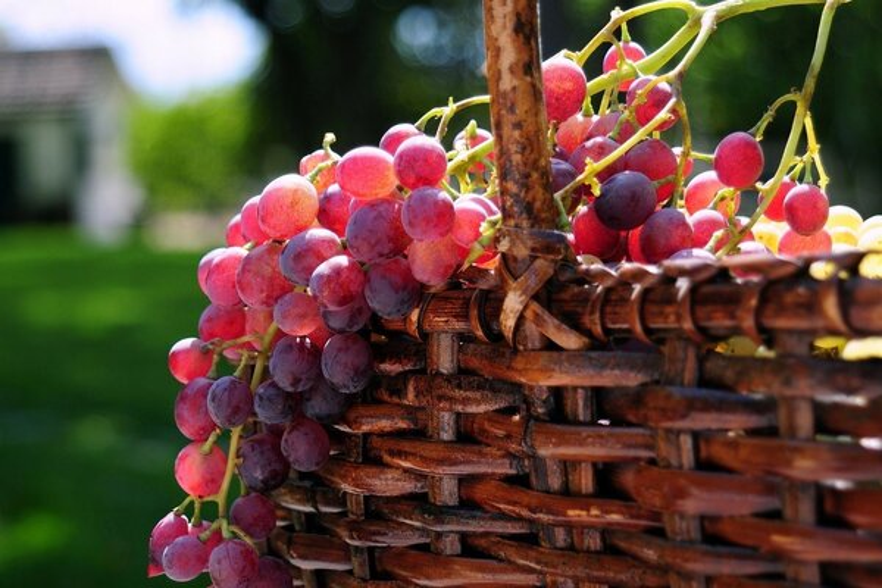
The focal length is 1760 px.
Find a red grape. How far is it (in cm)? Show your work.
Location: (563, 88)
Edge pixels: (562, 58), (563, 119)
Apparent size = √((563 - 562)² + (119 - 58)²) = 61 px
Real size ≈ 2.1 cm
Depth = focal length × real size / apparent size = 1760 × 2.1 / 61 = 60.6 cm
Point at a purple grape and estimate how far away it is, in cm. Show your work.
Location: (230, 402)
Edge pixels: (230, 377), (230, 428)
Apparent size = 428 - 377 = 51 px
Real size ≈ 1.7 cm
Depth = focal length × real size / apparent size = 1760 × 1.7 / 51 = 58.7 cm
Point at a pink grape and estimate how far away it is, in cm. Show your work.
Location: (262, 277)
Edge pixels: (257, 307), (266, 243)
Apparent size = √((266 - 257)² + (307 - 243)²) = 65 px
Real size ≈ 2.2 cm
Depth = focal length × real size / apparent size = 1760 × 2.2 / 65 = 59.6 cm
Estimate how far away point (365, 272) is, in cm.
58.1
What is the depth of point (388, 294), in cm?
56.9
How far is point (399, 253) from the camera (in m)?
0.579
